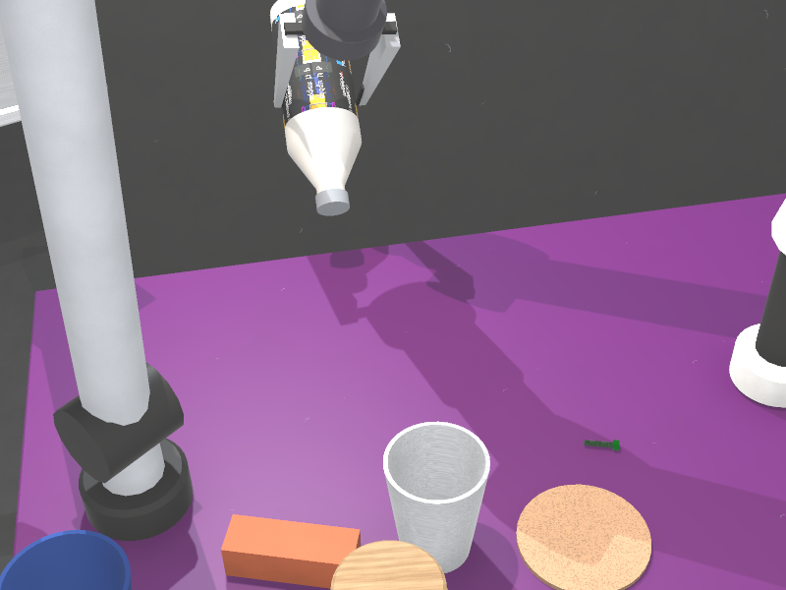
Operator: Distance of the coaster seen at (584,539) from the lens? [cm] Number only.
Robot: 80.9
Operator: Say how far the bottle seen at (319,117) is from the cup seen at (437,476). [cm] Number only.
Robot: 36.4
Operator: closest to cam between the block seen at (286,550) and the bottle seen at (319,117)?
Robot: block
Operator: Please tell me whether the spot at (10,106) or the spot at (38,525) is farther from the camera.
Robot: spot at (10,106)
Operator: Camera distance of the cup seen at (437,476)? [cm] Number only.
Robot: 80.3
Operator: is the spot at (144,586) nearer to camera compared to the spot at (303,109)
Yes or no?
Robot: yes
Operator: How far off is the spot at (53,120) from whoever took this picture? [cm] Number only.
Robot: 57.8
